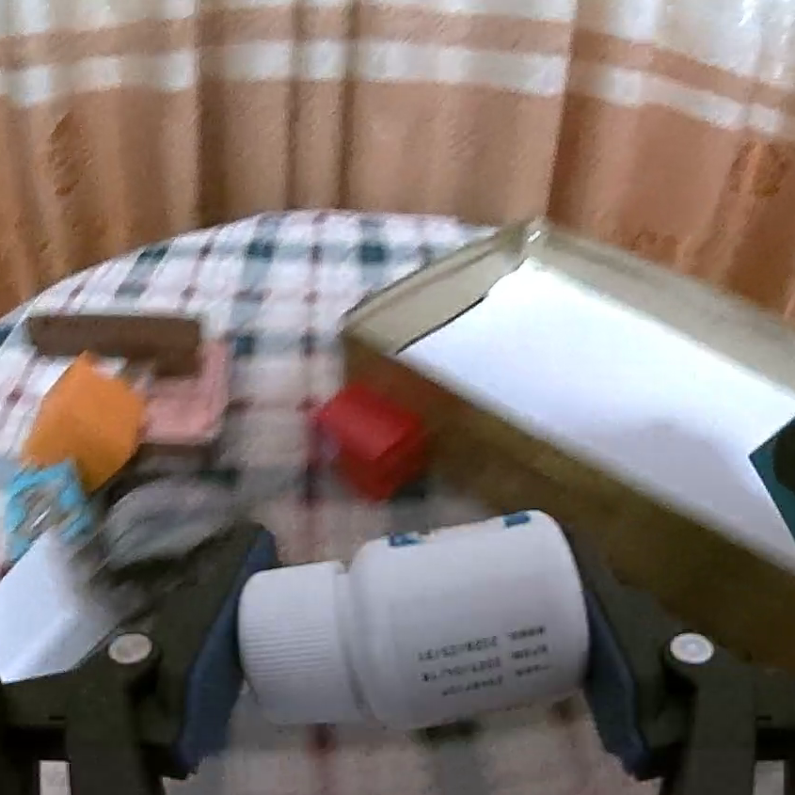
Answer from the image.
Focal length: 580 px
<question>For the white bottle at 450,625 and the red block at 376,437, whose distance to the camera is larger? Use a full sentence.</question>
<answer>In terms of distance to the camera, between the white bottle at 450,625 and the red block at 376,437 the larger belongs to the red block.</answer>
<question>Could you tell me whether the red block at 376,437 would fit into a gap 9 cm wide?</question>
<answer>Yep</answer>
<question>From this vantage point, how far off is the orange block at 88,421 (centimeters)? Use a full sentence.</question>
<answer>The z-distance from the camera to the orange block at 88,421 is 20.7 cm.</answer>
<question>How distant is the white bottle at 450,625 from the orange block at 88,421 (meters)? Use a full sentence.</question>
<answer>In the real scene, the orange block at 88,421 and the white bottle at 450,625 are separated by 0.187 m, point to point.</answer>
